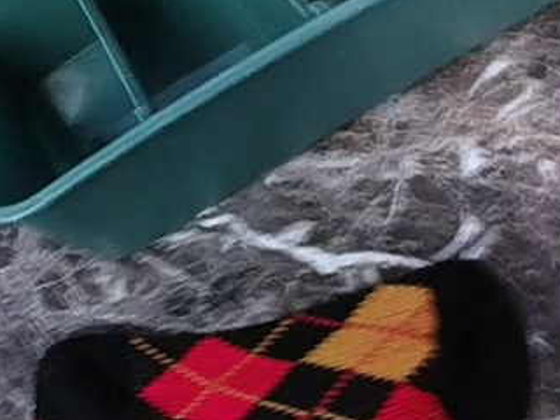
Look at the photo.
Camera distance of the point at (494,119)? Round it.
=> The point at (494,119) sits about 23 cm away.
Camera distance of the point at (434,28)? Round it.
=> The point at (434,28) sits about 20 cm away.
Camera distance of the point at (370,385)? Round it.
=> The point at (370,385) sits about 19 cm away.
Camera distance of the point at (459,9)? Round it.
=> The point at (459,9) sits about 19 cm away.
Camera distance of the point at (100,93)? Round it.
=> The point at (100,93) sits about 26 cm away.
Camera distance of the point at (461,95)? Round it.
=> The point at (461,95) sits about 24 cm away.
